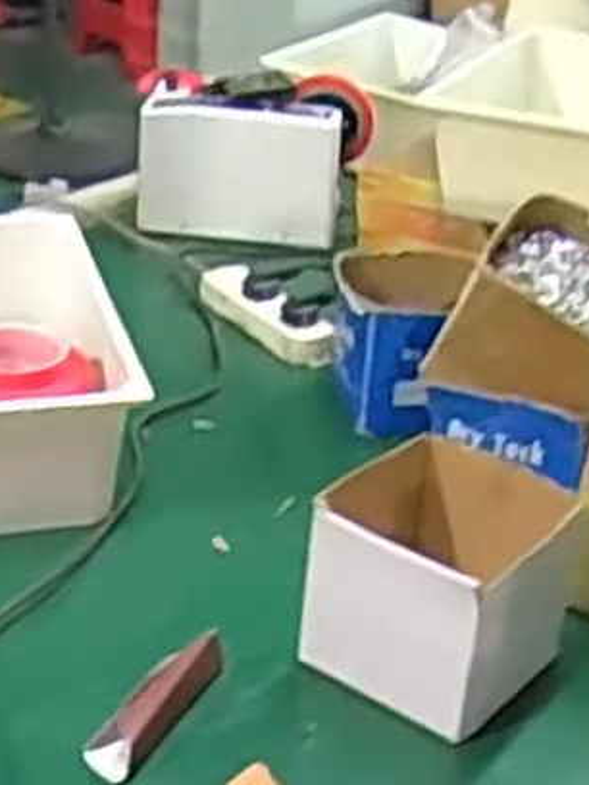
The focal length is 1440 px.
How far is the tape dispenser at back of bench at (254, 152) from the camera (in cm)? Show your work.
Opposite edges: (138, 140), (370, 140)
True span ≈ 25.2 cm
Span in the image = 370 − 138 = 232 px
Depth = focal length × true span / span in the image = 1440 × 25.2 / 232 = 156.4 cm
